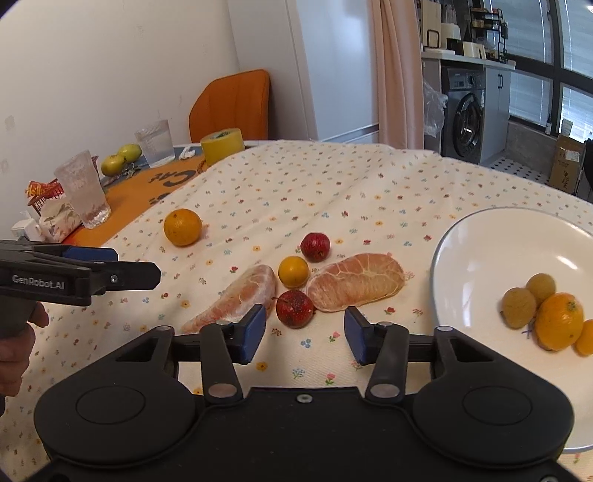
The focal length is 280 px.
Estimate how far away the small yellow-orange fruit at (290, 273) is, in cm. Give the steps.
Actual span ≈ 2.5 cm
Edges: (281, 281), (306, 262)
Apparent span = √((306 - 281)² + (281 - 262)²) = 31 px
Depth = focal length × actual span / apparent span = 280 × 2.5 / 31 = 22.6 cm
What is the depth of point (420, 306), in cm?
18.6
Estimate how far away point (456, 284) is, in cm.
16.6
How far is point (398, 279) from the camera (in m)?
0.198
